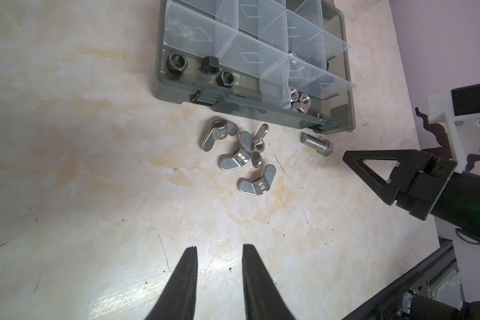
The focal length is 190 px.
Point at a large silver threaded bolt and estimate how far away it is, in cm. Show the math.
Location: (323, 146)
Endpoints: (301, 138), (332, 150)
Span in pixels = √((332 − 301)² + (150 − 138)²) = 33 px
Actual span ≈ 5.4 cm
Depth = focal length × actual span / span in pixels = 190 × 5.4 / 33 = 31.1 cm
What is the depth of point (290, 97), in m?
0.218
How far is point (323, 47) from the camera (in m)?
0.266
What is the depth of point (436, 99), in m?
0.542
